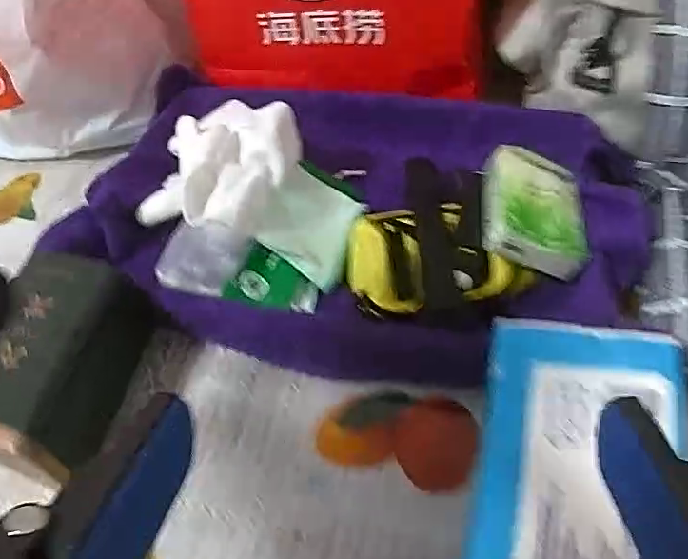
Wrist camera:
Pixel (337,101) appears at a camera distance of 43.7 centimetres.
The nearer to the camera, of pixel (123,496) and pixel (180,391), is pixel (123,496).
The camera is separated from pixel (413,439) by 29.4 centimetres.
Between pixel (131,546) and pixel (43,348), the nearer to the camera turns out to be pixel (131,546).
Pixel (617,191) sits 32.2 centimetres from the camera.
